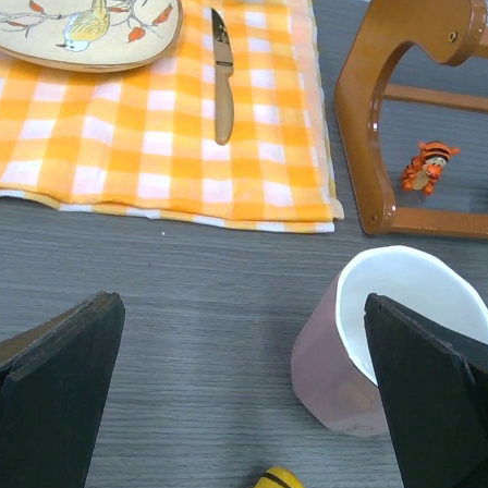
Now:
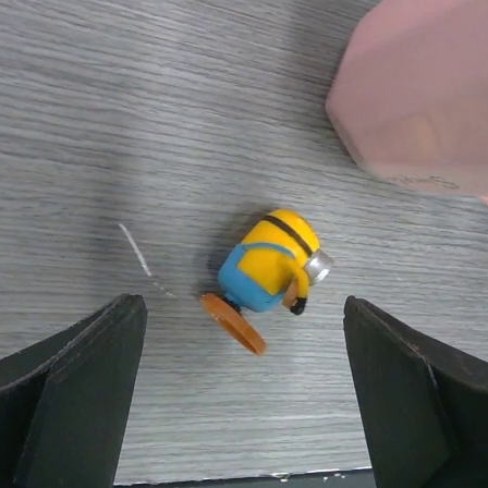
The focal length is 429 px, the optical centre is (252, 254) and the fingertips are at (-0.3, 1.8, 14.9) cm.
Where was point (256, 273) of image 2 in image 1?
out of view
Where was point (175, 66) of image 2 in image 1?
[194, 384]
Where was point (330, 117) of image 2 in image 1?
[297, 396]
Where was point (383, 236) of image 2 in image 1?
[362, 479]
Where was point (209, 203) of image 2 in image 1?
[224, 471]
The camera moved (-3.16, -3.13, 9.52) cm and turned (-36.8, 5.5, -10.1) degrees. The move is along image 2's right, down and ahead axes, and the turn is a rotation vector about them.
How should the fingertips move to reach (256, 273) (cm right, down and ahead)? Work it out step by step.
Match in image 1: out of view, so can't triangulate
Depth: about 15.9 cm
Right of the camera = (x - centre x) * depth / focal length = (256 - 252) * 15.9 / 429 = 0.1 cm
Down from the camera = (y - centre y) * depth / focal length = (273 - 254) * 15.9 / 429 = 0.7 cm
From the fingertips = (right, down, depth) - fingertips = (0.1, 0.7, 15.9) - (-0.3, 1.8, 14.9) = (0.4, -1.1, 1.0) cm
Is that point where the fingertips would close? maybe
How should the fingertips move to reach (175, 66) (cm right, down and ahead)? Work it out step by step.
Match in image 1: (194, 384)
Lens distortion: small, but the point shifts too little to triangulate reliably
Depth: about 16.3 cm
Right of the camera = (x - centre x) * depth / focal length = (175 - 252) * 16.3 / 429 = -2.9 cm
Down from the camera = (y - centre y) * depth / focal length = (66 - 254) * 16.3 / 429 = -7.1 cm
From the fingertips = (right, down, depth) - fingertips = (-2.9, -7.1, 16.3) - (-0.3, 1.8, 14.9) = (-2.6, -8.9, 1.4) cm
Is that point where the fingertips would close? no
